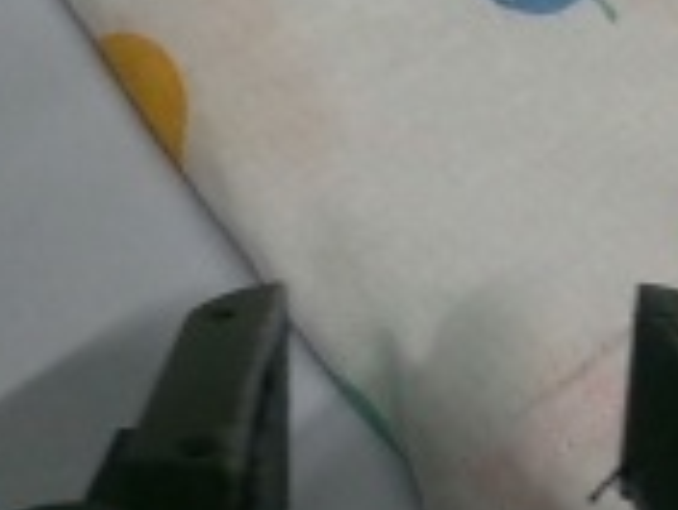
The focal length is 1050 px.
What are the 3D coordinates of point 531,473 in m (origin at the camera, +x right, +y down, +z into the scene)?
(0.021, 0.024, 0.114)

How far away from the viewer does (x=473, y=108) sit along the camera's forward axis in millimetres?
144

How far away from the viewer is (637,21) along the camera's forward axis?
166 mm

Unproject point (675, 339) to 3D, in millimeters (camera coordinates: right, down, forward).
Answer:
(29, 7, 89)

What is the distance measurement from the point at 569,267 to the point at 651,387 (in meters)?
0.04

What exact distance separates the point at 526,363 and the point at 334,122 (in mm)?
39

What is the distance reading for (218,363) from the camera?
0.269 ft

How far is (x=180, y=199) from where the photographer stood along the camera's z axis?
12.1cm

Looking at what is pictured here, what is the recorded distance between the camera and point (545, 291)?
13.3 centimetres

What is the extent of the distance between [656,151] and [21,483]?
0.10 meters

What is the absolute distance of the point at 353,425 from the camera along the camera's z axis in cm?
11.6

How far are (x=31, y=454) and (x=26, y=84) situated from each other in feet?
0.14

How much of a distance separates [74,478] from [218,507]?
3.9 cm

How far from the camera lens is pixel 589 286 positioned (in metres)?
0.14

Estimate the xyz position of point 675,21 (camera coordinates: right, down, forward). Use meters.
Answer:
(0.055, -0.038, 0.170)

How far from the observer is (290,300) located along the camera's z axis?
0.388 feet

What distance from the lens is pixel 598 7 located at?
164 millimetres
